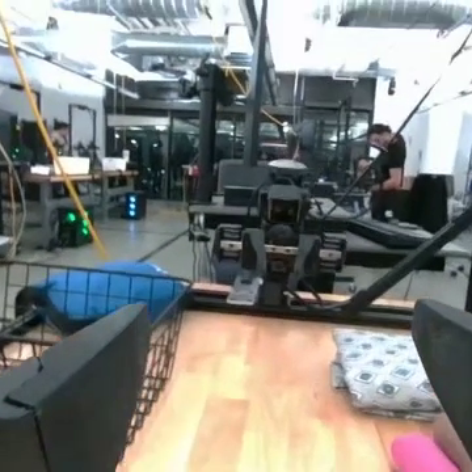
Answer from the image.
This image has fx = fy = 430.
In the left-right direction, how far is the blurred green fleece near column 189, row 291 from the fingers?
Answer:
This photo doesn't show any blurred green fleece.
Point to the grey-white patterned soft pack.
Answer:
column 386, row 367
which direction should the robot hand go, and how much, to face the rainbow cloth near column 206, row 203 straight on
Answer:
The camera can't see the rainbow cloth from here.
